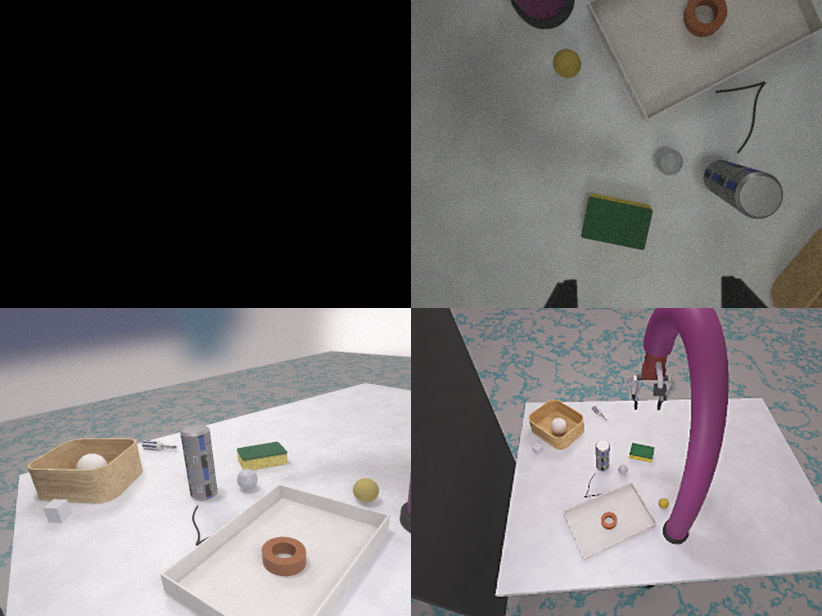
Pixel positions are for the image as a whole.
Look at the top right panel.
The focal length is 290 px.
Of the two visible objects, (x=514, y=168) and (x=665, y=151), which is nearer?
(x=665, y=151)

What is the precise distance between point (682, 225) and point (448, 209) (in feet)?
1.212

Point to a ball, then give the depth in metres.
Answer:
(670, 162), 0.401 metres

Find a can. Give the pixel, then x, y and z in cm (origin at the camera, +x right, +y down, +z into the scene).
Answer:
[744, 188], at (13.9, 3.8, 30.6)

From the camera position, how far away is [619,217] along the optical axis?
1.372 ft

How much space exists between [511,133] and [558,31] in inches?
6.62

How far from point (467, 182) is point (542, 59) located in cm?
22.3

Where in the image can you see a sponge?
(616,221)

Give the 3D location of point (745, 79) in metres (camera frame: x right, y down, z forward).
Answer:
(0.195, -0.112, 0.427)

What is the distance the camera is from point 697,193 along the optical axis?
44.3 centimetres

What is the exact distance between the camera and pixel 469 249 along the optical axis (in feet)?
1.514

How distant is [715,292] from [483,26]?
0.548 metres

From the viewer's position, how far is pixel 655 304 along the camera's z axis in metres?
0.460

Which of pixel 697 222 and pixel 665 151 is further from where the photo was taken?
pixel 697 222

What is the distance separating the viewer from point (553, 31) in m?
0.431

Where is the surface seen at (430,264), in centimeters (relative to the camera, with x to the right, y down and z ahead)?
(-29.8, 17.9, 46.5)

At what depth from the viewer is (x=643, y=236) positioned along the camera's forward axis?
419 millimetres

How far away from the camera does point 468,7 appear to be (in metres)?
0.432

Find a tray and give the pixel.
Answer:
[685, 55]

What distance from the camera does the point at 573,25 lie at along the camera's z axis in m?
0.429
